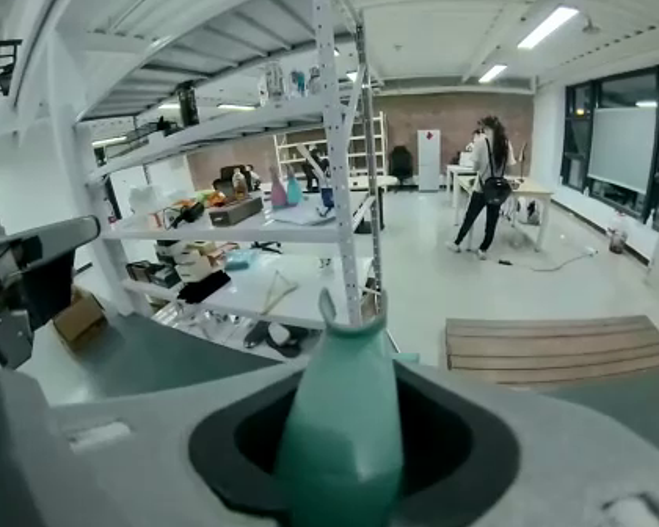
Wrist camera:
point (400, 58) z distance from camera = 319.9 centimetres
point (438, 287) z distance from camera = 205.3 centimetres
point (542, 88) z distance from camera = 319.9 centimetres
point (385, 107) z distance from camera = 467.8 centimetres
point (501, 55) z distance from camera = 246.9 centimetres
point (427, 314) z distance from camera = 178.4 centimetres
